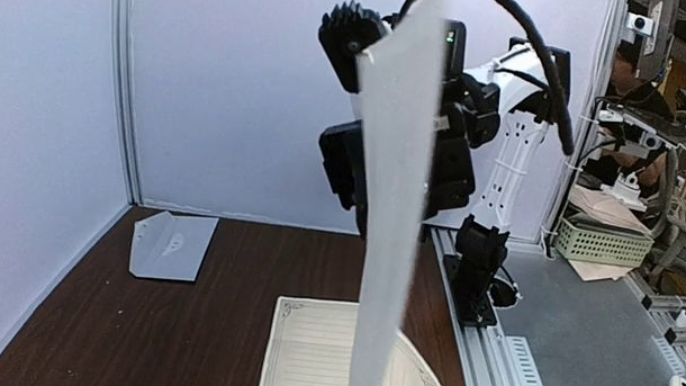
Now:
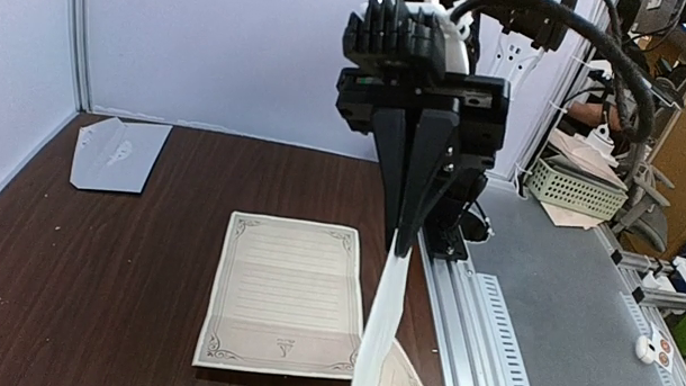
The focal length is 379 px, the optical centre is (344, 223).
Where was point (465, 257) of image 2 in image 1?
[494, 322]
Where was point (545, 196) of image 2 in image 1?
[572, 253]
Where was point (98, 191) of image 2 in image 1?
[155, 280]
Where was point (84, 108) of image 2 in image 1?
[136, 201]
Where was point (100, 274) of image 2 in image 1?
[162, 352]
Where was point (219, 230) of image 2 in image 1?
[267, 313]
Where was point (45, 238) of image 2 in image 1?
[109, 320]
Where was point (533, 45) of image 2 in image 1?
[536, 120]
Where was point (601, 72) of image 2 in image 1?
[610, 126]
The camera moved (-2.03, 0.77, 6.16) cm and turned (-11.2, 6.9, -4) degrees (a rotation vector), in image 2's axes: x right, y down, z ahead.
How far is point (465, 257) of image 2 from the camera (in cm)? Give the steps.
Match in image 1: (494, 322)
Lens distortion: too large to triangulate
Depth by eye ≈ 58.5 cm
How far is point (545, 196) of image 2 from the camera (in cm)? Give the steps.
Match in image 1: (572, 253)
Lens distortion: too large to triangulate
Depth by eye ≈ 77.9 cm
